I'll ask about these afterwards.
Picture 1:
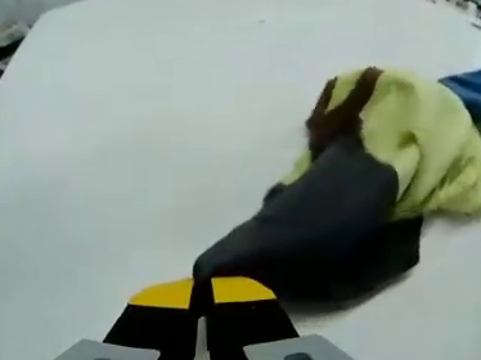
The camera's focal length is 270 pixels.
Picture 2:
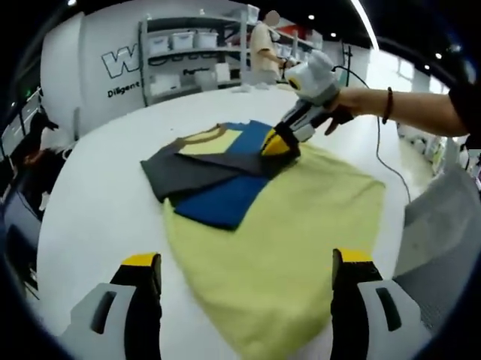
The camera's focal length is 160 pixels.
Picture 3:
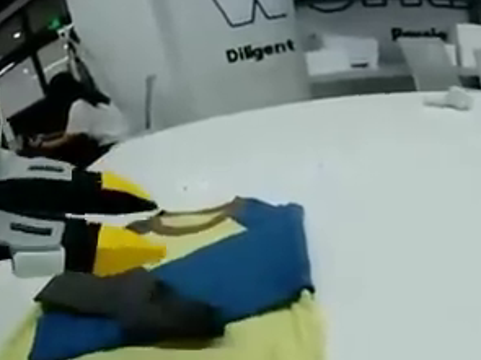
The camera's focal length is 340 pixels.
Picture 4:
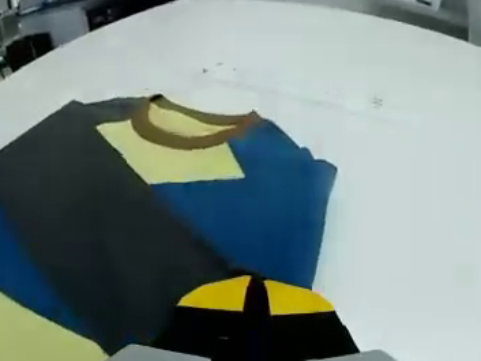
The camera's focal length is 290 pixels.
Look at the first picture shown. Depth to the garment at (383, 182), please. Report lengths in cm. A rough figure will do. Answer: About 14 cm.
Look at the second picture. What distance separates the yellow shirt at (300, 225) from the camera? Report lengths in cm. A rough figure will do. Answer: About 19 cm.
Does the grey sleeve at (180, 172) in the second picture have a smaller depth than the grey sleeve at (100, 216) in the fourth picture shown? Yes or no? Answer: No.
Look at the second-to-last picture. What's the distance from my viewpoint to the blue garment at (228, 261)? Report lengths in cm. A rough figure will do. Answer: About 35 cm.
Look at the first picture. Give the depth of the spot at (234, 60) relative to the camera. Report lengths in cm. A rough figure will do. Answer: About 32 cm.
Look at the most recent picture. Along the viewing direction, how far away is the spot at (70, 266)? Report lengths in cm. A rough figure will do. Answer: About 16 cm.
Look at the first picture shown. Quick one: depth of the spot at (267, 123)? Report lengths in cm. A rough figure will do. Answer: About 25 cm.
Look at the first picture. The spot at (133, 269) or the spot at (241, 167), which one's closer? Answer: The spot at (133, 269).
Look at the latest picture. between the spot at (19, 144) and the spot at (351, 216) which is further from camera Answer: The spot at (19, 144).
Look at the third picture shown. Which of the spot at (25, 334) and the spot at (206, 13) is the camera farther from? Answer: The spot at (206, 13).
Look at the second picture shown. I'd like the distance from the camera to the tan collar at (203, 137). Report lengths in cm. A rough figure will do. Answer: About 37 cm.
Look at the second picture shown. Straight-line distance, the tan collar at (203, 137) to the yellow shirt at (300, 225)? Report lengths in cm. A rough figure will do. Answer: About 29 cm.
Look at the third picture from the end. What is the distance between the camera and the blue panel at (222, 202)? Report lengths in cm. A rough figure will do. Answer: About 21 cm.
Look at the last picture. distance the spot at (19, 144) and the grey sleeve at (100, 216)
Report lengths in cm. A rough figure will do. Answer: About 16 cm.
